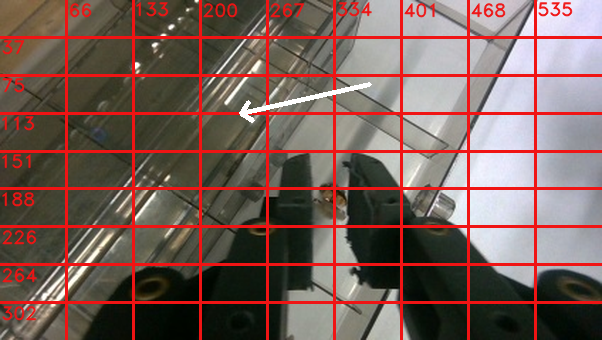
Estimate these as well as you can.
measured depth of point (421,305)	6.4cm.
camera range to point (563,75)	22.6cm.
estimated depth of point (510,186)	20.4cm.
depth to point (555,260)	19.2cm.
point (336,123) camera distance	21.4cm.
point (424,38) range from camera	23.3cm.
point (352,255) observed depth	19.1cm.
